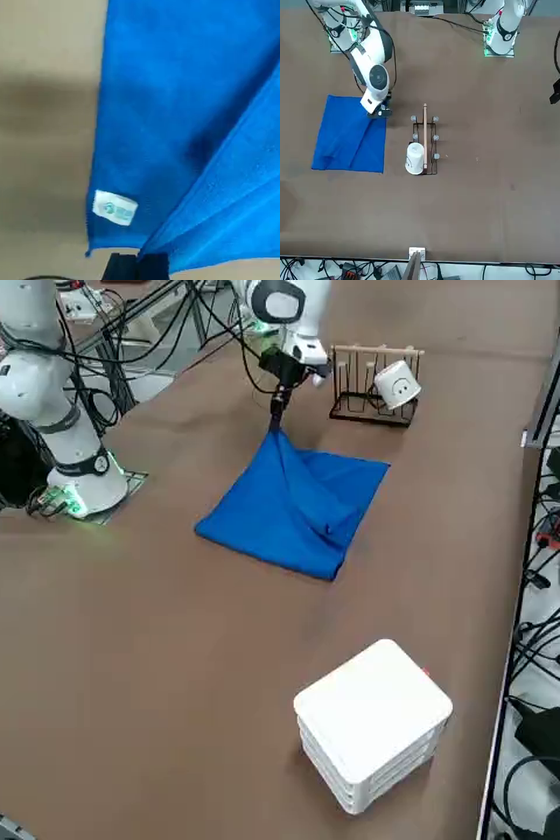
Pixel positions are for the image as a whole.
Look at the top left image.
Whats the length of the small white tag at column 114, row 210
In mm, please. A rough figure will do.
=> 35
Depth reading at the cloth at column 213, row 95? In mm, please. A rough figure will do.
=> 203
